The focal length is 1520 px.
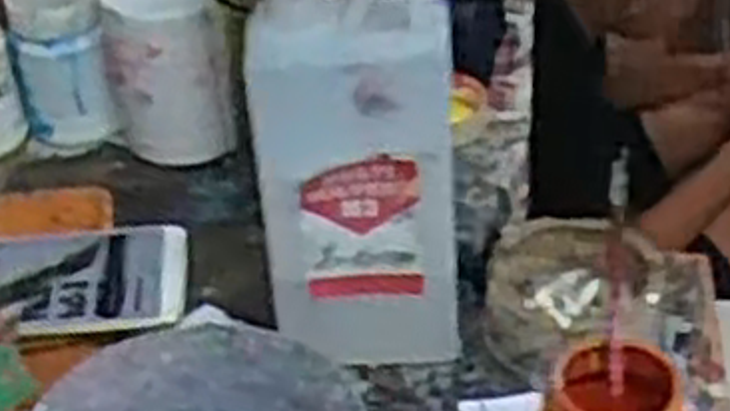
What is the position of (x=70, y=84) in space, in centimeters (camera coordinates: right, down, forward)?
(-18.7, -7.6, 97.0)

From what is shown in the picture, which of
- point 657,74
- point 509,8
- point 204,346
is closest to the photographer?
point 204,346

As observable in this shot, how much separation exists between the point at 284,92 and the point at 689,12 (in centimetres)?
138.2

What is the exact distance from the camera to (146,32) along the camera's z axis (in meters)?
0.907

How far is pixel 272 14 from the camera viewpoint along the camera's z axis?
0.706 metres

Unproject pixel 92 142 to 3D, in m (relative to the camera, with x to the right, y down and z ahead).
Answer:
(-0.178, -0.041, 0.994)

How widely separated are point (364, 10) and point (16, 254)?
23.8 cm

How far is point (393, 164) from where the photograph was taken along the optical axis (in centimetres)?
72.8

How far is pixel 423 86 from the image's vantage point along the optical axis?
2.338 ft

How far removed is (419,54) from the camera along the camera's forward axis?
710 millimetres

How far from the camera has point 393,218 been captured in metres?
0.751

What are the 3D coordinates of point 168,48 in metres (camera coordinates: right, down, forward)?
(-0.117, -0.093, 0.913)

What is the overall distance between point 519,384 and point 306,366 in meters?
0.119

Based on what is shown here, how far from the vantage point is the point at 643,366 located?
0.681 meters

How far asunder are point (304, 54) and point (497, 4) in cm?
41.5

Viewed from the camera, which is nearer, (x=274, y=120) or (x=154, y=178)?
(x=274, y=120)

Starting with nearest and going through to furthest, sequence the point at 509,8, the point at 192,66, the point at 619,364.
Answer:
1. the point at 619,364
2. the point at 192,66
3. the point at 509,8

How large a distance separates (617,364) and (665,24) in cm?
137.1

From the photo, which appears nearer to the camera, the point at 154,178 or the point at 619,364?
the point at 619,364

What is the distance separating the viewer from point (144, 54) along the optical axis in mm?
920

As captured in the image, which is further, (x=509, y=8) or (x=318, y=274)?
(x=509, y=8)

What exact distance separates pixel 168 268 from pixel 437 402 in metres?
0.160

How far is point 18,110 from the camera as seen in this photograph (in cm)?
98.1
